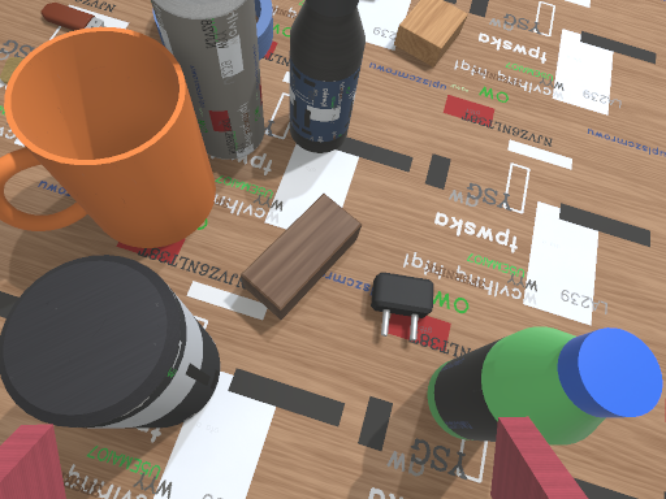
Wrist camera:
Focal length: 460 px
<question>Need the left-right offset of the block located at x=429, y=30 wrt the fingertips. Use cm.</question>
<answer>right 10.2 cm</answer>
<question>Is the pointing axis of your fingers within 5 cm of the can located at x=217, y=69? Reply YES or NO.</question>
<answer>NO</answer>
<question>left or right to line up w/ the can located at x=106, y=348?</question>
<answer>left</answer>
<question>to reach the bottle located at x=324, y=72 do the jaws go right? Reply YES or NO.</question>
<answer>YES</answer>
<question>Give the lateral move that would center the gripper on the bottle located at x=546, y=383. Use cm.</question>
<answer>right 9.6 cm</answer>
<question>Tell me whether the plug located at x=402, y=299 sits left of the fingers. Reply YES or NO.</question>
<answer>NO</answer>
